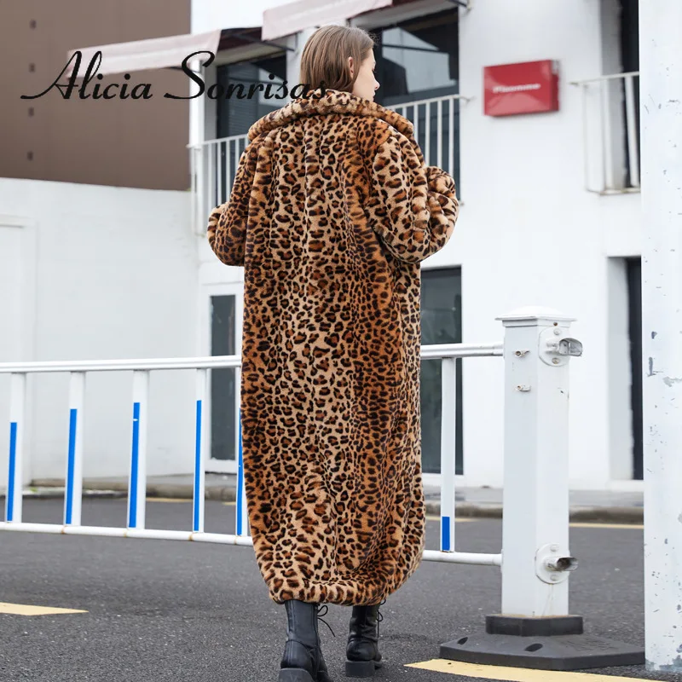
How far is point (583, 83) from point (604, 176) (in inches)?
35.3

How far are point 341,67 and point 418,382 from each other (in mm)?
907

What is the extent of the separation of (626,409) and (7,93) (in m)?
9.60

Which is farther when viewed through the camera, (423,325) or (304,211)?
(423,325)

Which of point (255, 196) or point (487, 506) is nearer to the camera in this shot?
point (255, 196)

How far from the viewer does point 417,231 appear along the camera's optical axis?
18.3 feet

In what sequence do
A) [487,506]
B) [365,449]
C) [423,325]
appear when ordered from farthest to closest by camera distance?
[423,325] → [487,506] → [365,449]

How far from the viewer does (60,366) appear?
950cm

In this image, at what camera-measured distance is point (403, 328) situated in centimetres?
572

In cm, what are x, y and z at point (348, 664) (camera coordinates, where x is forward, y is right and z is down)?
(595, 2, 91)

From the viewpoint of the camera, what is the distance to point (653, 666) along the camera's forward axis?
5.85m

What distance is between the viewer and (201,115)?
26.6 metres

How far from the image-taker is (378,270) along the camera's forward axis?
5.63 meters

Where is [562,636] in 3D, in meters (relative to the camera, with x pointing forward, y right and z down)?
(6.46, 0.68, 0.91)

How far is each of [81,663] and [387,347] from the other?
1442 millimetres

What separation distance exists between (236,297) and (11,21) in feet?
14.7

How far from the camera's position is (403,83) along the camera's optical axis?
2243 cm

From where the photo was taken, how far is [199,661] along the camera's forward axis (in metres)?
6.33

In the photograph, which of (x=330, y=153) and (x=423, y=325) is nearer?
(x=330, y=153)

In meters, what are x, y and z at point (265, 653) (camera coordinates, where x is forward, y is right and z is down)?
(6.58, -0.24, 0.98)

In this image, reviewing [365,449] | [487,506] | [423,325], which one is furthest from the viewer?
[423,325]

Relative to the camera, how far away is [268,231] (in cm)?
584

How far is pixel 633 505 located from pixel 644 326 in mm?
10675
